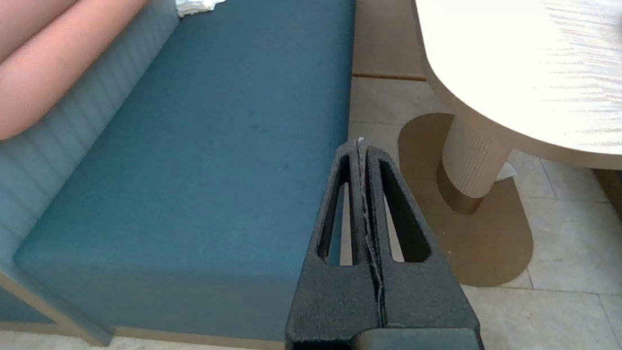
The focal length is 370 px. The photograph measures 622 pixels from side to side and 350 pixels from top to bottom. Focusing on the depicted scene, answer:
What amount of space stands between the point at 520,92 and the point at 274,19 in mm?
890

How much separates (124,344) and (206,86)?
2.188 feet

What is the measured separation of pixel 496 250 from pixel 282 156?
2.430ft

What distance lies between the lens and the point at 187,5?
1154 millimetres

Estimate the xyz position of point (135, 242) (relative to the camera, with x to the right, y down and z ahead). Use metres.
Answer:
(-0.301, 0.115, 0.645)

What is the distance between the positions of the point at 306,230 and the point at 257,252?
90 mm

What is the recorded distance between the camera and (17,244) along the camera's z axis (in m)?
0.684

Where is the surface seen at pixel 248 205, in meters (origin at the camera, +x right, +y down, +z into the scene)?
(-0.112, 0.056, 0.678)

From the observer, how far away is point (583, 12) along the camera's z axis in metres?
0.510

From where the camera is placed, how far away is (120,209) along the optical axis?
0.689 meters

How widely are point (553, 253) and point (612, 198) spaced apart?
319mm

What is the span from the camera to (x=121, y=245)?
64.3 cm

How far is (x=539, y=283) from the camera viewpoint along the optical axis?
3.282 feet

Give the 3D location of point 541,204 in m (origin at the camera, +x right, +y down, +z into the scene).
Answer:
(0.754, 0.097, 1.164)

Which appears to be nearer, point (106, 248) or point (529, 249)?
point (106, 248)

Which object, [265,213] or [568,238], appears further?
[568,238]

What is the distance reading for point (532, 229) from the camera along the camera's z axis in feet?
3.652

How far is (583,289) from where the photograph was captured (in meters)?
0.986

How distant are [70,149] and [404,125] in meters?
1.119

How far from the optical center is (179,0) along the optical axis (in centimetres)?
115.0

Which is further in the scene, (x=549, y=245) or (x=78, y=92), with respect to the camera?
(x=549, y=245)
